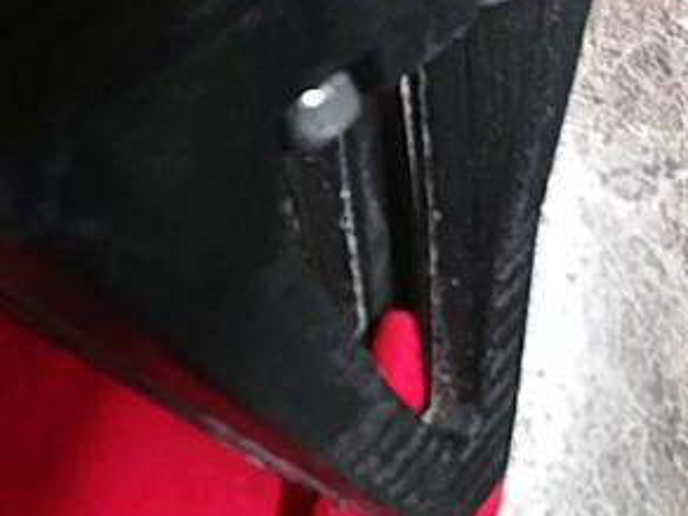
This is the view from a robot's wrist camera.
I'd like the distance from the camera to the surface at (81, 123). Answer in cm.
3 cm
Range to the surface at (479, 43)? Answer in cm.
7 cm
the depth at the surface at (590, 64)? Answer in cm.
13 cm
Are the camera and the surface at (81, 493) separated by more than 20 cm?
No
